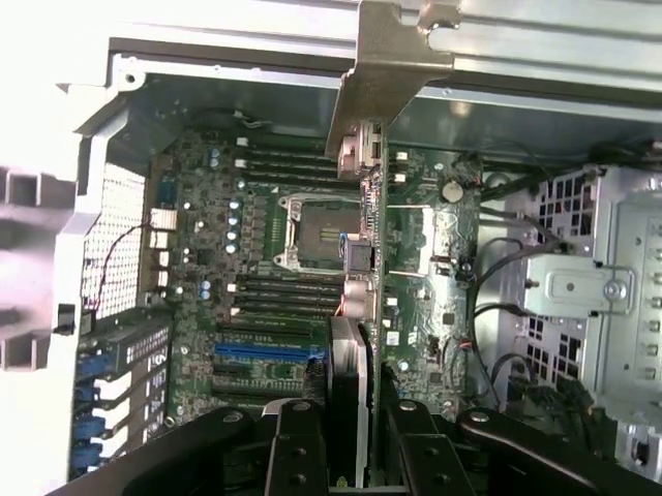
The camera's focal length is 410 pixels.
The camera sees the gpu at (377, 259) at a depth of 13 centimetres.
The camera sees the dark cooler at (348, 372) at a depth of 12 centimetres.
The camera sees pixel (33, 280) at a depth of 40 centimetres.
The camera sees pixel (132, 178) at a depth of 32 centimetres.
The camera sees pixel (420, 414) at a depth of 10 centimetres.
